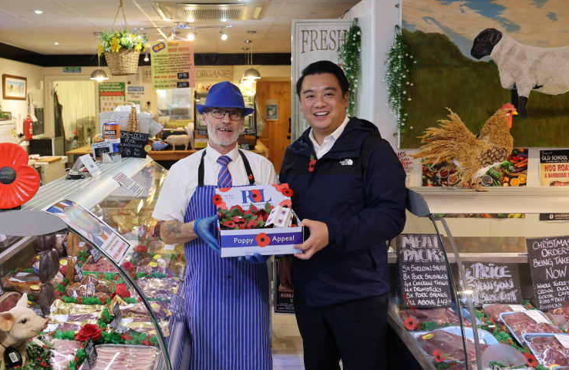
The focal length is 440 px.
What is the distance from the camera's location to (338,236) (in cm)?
166

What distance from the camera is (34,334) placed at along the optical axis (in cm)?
125

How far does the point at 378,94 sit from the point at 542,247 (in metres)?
2.48

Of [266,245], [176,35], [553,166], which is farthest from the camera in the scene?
[176,35]

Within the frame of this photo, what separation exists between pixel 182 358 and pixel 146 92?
11255 millimetres

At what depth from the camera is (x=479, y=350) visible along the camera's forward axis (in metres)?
1.63

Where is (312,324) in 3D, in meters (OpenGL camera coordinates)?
(0.13, -0.62, -1.97)

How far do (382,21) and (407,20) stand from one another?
0.74 ft

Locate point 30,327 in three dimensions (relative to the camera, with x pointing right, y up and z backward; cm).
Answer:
(-72, -40, -123)

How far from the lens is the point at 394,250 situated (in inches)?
88.0

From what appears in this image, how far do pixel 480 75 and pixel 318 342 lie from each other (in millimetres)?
3335

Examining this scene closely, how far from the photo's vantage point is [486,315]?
2.09 meters

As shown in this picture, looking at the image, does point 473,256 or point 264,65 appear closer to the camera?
point 473,256

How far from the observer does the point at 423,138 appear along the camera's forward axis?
2160 millimetres

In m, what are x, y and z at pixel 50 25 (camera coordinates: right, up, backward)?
(-4.08, 2.79, -7.61)

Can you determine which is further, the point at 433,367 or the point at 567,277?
the point at 567,277

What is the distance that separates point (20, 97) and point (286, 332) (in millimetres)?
10117

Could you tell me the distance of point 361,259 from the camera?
74.0 inches

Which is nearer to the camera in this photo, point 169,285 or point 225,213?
point 225,213

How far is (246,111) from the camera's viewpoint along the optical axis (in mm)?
2161

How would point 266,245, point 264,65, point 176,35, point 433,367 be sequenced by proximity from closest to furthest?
point 266,245, point 433,367, point 176,35, point 264,65

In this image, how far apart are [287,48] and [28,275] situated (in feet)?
33.3

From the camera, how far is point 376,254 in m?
1.92
